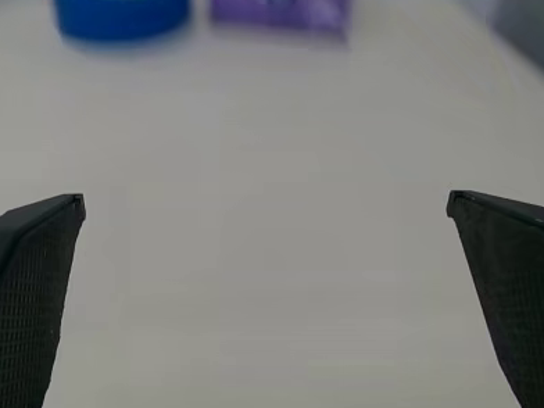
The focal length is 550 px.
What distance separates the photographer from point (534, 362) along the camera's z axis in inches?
3.35

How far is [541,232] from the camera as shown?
0.272 feet

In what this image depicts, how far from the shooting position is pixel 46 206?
0.090m

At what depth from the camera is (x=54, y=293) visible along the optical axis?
86mm

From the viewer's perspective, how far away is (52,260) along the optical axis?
0.276ft

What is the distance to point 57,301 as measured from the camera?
8.7 centimetres

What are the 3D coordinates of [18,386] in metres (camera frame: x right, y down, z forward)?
(-0.034, 0.024, 0.071)

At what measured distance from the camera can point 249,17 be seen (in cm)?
46.1

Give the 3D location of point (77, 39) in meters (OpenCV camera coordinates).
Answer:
(-0.161, -0.135, 0.425)

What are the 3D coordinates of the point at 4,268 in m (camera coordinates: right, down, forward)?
(-0.035, 0.009, 0.068)

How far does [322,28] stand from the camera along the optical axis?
1.524 feet

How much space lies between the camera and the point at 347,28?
0.486 m
